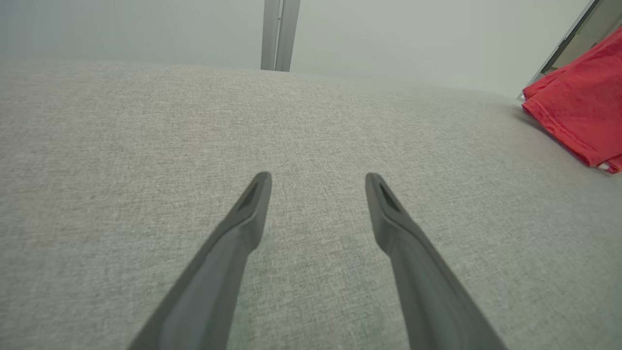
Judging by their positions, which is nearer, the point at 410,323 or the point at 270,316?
the point at 410,323

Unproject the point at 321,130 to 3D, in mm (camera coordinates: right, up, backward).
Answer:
(9, 31, -208)

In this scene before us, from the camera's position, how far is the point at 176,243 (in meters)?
0.112

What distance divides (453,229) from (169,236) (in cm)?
17.0

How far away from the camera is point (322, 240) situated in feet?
0.423

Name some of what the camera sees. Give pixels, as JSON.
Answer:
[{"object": "garment", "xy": [580, 110]}]

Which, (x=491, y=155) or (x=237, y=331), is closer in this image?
(x=237, y=331)

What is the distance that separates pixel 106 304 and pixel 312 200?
10.7 centimetres

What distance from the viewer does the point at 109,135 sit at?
0.504 ft

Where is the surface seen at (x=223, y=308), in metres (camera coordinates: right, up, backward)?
(-0.024, -0.039, -0.062)

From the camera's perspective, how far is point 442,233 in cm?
15.0

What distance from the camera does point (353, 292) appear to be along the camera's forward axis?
0.112 metres

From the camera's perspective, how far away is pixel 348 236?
13.4 cm

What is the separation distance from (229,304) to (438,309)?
55mm

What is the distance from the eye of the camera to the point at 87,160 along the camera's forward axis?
5.33 inches

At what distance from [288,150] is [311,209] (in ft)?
0.182

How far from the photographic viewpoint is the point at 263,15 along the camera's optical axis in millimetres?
520

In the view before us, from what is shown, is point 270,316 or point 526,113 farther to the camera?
point 526,113
